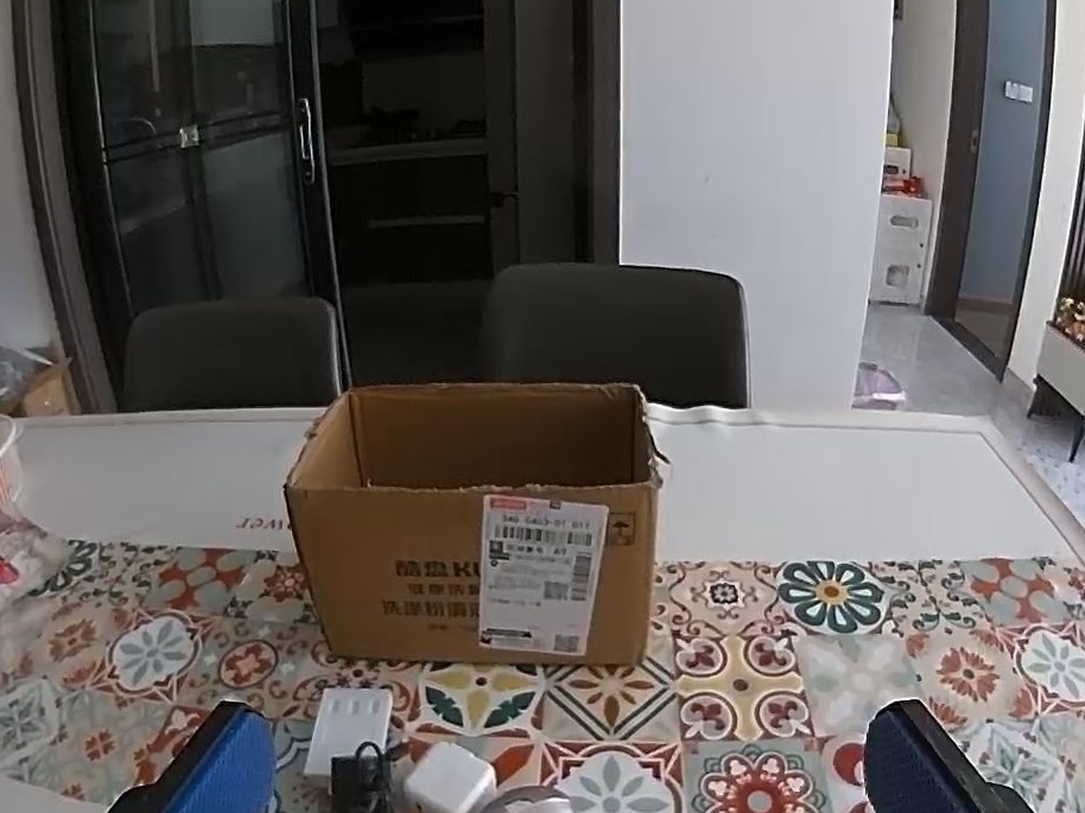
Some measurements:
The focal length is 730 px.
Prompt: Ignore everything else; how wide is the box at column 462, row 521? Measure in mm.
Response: Just about 236 mm.

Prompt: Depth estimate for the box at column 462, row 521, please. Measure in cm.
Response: It's 45.3 cm away.

